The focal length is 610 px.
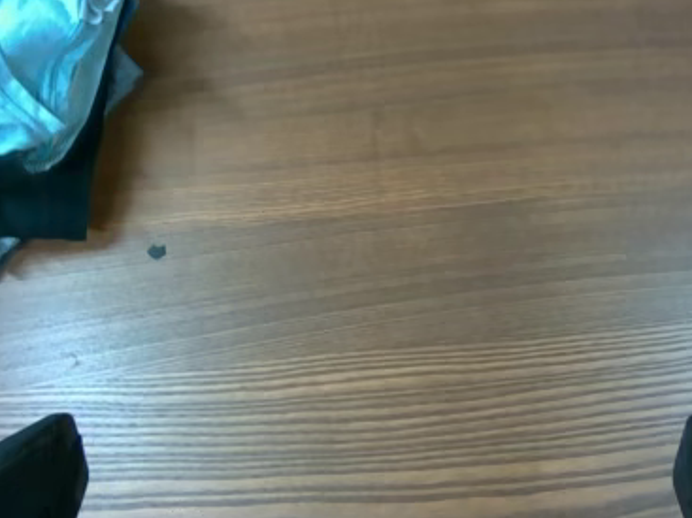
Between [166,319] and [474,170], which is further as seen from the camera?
[474,170]

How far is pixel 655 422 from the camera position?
484mm

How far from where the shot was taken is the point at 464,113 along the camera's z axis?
0.564 metres

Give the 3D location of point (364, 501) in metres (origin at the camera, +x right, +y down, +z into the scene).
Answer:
(0.015, 0.182, 0.468)

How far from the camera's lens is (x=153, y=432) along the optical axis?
1.583ft

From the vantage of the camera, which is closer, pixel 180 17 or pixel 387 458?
pixel 387 458

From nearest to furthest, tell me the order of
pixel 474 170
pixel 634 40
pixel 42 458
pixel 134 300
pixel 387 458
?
pixel 42 458, pixel 387 458, pixel 134 300, pixel 474 170, pixel 634 40

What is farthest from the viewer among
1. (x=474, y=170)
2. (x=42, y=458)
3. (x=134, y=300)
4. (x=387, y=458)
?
(x=474, y=170)

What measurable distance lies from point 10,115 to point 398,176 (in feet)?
0.988

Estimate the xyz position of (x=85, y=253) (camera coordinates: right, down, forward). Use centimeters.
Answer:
(-21.5, -0.5, 52.3)

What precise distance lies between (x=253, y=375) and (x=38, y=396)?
16.4 cm

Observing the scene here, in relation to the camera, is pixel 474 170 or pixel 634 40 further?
pixel 634 40

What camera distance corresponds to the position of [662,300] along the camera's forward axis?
512 mm

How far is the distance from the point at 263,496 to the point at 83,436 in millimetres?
144

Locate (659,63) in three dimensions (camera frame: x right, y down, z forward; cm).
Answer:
(31.3, -19.6, 58.1)

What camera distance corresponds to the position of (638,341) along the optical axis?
50.2cm

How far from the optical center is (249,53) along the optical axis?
580mm

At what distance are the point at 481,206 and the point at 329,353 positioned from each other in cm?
18.5

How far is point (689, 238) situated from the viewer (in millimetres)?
529

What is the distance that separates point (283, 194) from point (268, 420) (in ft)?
0.621

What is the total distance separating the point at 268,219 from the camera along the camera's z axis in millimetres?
532

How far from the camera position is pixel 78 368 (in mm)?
496

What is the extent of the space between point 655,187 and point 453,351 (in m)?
0.246
